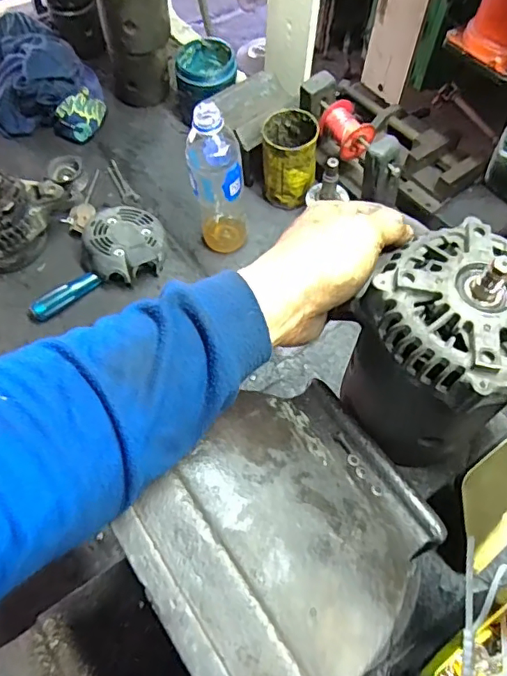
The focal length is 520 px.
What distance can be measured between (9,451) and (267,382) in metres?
0.431

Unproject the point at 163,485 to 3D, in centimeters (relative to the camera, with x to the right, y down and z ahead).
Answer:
(-5.2, 8.5, 30.3)

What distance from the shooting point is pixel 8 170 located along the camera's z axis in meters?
0.815

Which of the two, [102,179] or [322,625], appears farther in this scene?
[102,179]

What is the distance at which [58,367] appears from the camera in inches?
10.04

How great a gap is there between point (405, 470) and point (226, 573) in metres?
0.199

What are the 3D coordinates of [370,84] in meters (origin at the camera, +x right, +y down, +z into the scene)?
(0.276, -0.599, 1.243)

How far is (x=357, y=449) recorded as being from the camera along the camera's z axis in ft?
1.303

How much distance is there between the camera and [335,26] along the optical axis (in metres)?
2.232

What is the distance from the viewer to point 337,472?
1.214ft

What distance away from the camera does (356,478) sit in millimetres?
383

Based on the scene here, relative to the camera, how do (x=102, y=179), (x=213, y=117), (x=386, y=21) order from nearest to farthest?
(x=213, y=117) < (x=102, y=179) < (x=386, y=21)

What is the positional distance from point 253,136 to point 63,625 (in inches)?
24.05

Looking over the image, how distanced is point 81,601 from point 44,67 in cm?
76.4

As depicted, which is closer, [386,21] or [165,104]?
[165,104]

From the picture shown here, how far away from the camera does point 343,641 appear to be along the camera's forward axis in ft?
0.900

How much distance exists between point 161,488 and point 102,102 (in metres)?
0.743

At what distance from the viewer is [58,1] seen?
83.9 cm

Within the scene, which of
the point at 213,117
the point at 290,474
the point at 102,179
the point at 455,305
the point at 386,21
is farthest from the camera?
the point at 386,21

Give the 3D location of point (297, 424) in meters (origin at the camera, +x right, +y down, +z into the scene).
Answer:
(0.032, 0.063, 0.383)

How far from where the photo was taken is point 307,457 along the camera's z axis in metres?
0.357

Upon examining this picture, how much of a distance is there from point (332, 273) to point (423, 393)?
0.092m
